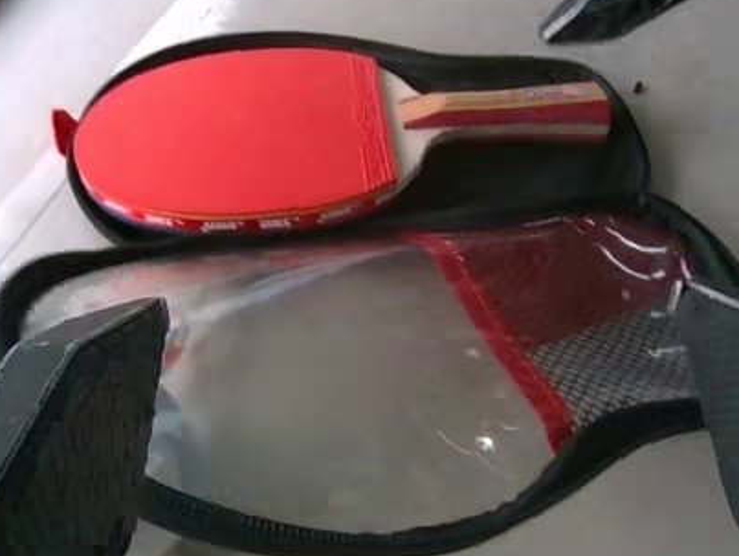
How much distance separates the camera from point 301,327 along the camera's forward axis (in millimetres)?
281

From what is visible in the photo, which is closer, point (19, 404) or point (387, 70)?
point (19, 404)

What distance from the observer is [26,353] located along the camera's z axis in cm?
7.5

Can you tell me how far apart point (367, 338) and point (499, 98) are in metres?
0.144

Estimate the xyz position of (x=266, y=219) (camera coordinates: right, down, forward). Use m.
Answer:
(-0.042, -0.025, 0.300)

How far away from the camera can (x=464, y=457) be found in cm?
24.3

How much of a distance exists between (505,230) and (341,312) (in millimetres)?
79

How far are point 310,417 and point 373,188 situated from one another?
10.7 cm

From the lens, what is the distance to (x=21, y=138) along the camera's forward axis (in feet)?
1.168

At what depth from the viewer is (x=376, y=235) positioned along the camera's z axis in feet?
1.007

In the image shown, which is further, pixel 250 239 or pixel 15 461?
pixel 250 239

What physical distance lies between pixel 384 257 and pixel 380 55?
0.143 metres

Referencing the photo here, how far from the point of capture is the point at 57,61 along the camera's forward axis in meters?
0.402

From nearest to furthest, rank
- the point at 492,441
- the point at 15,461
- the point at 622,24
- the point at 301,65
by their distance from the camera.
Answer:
the point at 15,461
the point at 492,441
the point at 622,24
the point at 301,65

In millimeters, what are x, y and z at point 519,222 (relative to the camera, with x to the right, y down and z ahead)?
(64, -24, 310)

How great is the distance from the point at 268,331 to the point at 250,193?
0.213ft

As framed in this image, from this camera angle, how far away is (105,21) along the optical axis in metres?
0.430

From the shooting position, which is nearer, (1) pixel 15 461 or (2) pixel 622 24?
(1) pixel 15 461

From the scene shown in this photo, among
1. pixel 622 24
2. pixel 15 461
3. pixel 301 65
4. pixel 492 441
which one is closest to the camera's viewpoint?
pixel 15 461

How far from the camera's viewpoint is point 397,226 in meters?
0.310

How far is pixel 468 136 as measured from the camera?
34.7cm

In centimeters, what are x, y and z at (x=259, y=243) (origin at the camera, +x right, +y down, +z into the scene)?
(-4.6, -1.5, 30.3)

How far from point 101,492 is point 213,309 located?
21.2 cm
